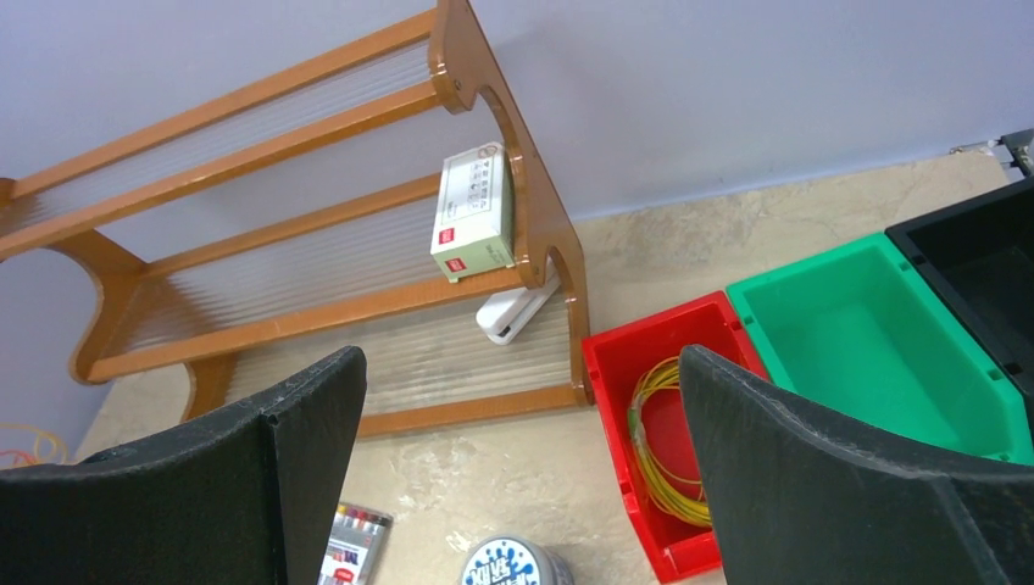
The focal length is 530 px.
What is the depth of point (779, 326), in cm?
44.9
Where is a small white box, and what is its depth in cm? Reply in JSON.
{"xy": [472, 240], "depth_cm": 37.5}
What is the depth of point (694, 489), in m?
0.411
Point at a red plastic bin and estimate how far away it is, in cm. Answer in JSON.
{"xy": [626, 350], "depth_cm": 43.4}
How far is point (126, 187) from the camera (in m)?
0.442
